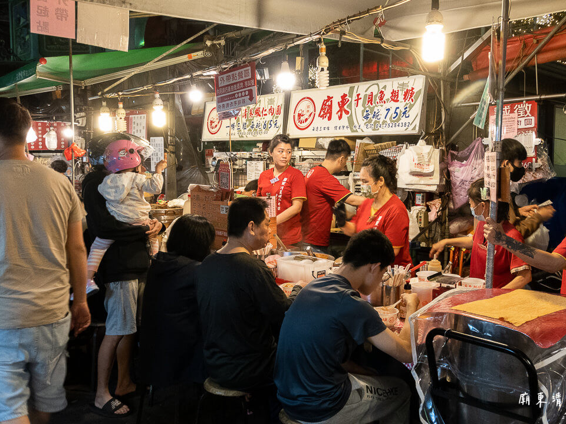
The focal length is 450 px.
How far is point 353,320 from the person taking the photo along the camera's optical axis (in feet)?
7.66

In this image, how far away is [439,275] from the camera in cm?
350

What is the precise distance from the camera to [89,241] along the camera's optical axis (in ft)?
15.6

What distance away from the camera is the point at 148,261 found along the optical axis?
4301 mm

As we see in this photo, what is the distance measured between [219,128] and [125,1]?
6337 mm

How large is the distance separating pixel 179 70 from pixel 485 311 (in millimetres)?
9422

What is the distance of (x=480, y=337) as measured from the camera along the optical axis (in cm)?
192

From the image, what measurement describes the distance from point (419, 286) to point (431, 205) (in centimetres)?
361

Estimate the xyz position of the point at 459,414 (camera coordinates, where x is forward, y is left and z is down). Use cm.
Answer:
(198, -80, 91)

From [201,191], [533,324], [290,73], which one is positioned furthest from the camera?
[290,73]

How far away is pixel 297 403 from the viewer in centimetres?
246

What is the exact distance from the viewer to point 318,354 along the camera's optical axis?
2366mm

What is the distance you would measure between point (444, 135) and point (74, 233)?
5.26 m

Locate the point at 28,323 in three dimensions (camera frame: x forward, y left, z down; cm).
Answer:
(257, 140, 61)

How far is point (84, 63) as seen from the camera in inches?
353

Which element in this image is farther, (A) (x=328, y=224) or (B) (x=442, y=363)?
(A) (x=328, y=224)

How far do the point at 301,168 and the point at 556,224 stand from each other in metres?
4.06

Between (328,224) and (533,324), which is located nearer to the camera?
(533,324)

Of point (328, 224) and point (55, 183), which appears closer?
point (55, 183)

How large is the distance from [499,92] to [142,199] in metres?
3.09

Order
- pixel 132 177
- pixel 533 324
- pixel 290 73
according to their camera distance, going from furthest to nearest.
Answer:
pixel 290 73, pixel 132 177, pixel 533 324

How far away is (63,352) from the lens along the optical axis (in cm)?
278

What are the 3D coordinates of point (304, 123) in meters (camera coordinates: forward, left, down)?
(7.94, -0.39, -1.56)
